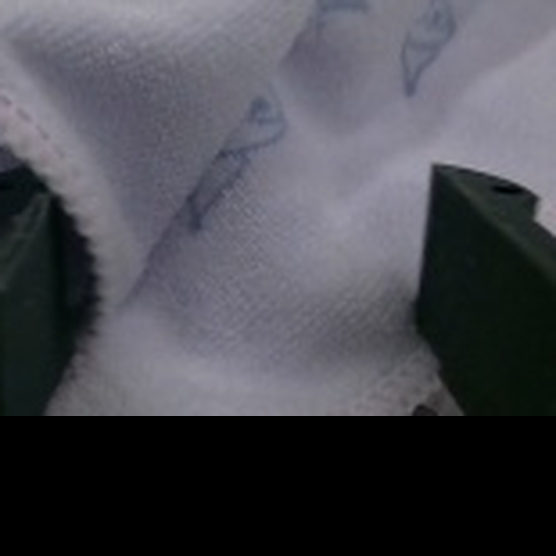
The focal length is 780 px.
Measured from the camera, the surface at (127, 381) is 8.9cm away.
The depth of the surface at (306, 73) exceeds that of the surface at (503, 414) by 4.1cm.
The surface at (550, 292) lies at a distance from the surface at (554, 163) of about 6.2cm.
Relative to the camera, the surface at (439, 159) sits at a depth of 13.1cm.
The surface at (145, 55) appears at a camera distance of 9.1cm.
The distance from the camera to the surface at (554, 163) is 13.3cm.
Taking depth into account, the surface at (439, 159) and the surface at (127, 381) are 6.7cm apart.
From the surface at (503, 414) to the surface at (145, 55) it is 5.5cm.
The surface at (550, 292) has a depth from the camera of 7.7cm.
